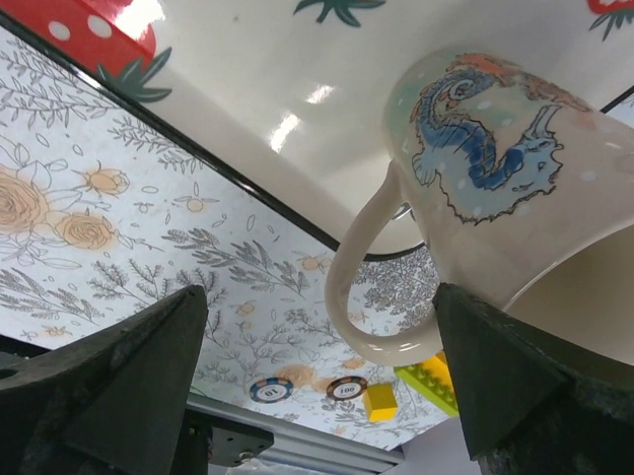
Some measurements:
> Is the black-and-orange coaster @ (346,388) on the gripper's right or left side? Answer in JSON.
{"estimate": "right"}
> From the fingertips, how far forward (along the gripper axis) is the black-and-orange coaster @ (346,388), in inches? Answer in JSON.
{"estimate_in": 3.0}
